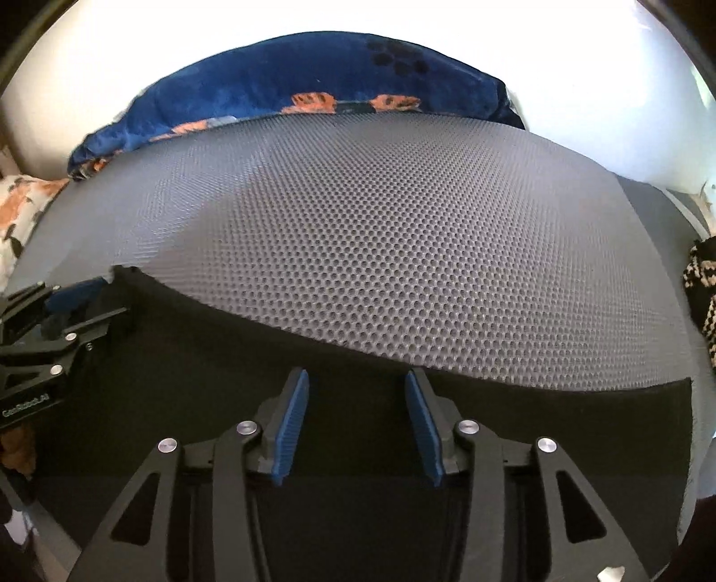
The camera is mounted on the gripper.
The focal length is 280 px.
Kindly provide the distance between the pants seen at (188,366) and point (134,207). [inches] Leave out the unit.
9.3
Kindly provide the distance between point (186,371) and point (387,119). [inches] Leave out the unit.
12.7
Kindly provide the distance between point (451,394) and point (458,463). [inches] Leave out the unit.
2.6
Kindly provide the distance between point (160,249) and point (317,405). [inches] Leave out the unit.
7.3
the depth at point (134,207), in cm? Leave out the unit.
22.8
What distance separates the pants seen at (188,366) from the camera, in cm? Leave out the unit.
13.5
